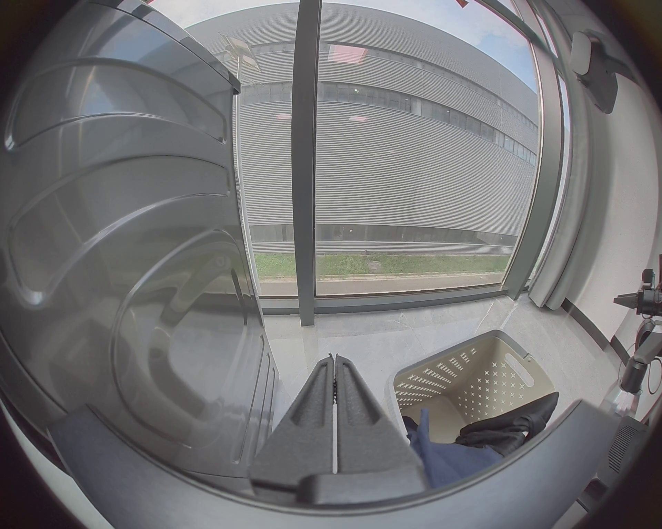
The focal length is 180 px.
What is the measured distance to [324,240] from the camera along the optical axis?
797 millimetres

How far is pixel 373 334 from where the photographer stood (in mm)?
775

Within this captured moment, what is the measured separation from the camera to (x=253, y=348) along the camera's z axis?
35.7 centimetres

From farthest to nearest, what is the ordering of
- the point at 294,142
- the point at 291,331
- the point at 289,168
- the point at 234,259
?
the point at 291,331 → the point at 289,168 → the point at 294,142 → the point at 234,259

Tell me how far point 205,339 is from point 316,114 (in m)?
0.744

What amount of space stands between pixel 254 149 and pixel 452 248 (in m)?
1.063

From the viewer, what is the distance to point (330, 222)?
762 millimetres

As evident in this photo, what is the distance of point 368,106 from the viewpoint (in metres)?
0.542

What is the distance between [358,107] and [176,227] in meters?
0.736

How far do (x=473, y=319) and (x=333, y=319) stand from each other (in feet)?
2.628

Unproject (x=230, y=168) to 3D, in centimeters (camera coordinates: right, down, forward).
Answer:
(-16.8, -16.2, 25.7)

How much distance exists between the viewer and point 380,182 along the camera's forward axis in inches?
27.27

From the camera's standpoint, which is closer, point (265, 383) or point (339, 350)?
point (265, 383)

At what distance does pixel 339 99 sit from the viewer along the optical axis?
0.524 metres

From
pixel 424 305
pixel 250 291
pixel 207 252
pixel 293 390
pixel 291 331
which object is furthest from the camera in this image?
pixel 424 305

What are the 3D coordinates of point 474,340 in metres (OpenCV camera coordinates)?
(0.342, 0.182, 0.335)

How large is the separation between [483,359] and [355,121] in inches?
35.48

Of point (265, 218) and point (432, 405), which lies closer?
point (432, 405)

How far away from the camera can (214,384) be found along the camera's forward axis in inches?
7.58

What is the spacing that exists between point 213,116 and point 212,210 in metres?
0.138

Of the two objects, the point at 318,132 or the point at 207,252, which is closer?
the point at 207,252

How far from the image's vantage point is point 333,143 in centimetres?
60.8

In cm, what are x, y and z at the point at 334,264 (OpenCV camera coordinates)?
(2.2, 0.2, 86.1)
